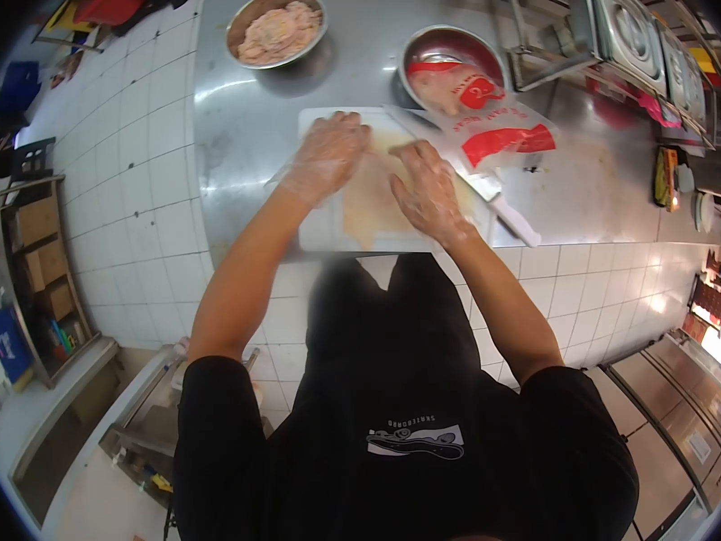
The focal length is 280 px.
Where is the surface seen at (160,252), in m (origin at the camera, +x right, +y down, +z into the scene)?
(-1.249, -0.117, 1.393)

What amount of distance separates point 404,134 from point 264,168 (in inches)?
9.80

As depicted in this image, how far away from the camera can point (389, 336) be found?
1055 mm

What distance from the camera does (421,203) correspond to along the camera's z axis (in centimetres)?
35.0

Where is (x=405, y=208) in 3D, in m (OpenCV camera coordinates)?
(0.060, -0.084, 0.366)

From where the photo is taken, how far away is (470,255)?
0.34 m

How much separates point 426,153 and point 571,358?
7.276 feet

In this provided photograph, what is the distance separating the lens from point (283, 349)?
163.1cm

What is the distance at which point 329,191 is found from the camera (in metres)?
0.35

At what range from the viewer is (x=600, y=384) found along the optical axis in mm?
1675

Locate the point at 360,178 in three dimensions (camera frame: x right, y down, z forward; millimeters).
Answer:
(-1, -152, 440)

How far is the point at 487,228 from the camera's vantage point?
1.510 feet

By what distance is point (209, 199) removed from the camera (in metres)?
0.46

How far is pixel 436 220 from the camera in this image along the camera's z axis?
34.7cm

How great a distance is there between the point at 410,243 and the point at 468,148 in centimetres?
21.6

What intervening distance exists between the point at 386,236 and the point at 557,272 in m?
1.56
